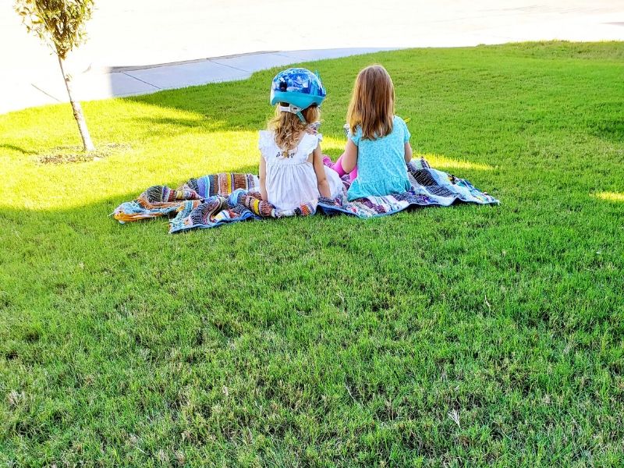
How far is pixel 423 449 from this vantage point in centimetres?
195

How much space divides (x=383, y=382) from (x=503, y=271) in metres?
1.26

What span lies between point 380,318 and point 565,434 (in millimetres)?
1019

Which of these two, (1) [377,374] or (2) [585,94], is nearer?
(1) [377,374]

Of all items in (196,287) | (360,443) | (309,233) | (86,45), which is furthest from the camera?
(86,45)

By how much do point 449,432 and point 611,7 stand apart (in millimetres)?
23036

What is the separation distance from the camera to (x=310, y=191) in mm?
4348

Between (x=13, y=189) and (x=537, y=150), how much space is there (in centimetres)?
557

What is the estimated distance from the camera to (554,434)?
195 centimetres

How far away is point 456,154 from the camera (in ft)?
18.8

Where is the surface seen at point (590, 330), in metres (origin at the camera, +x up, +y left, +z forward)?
(-0.47, -1.36, 2.51)

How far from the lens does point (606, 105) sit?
7250 millimetres

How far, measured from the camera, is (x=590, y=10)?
63.3 feet

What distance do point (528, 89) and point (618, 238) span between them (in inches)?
230

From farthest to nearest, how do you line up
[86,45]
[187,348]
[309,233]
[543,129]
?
[86,45], [543,129], [309,233], [187,348]

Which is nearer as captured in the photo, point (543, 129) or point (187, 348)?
point (187, 348)

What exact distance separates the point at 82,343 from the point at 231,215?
1.85m

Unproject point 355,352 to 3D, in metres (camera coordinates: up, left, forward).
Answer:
(-0.56, -0.20, 2.44)

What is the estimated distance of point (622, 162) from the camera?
5.12 metres

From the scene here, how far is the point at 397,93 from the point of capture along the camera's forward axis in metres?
8.75

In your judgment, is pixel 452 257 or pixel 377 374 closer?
pixel 377 374

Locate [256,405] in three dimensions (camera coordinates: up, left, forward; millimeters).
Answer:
(-725, 235, 2178)

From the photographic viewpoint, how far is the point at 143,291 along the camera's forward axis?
10.3 feet
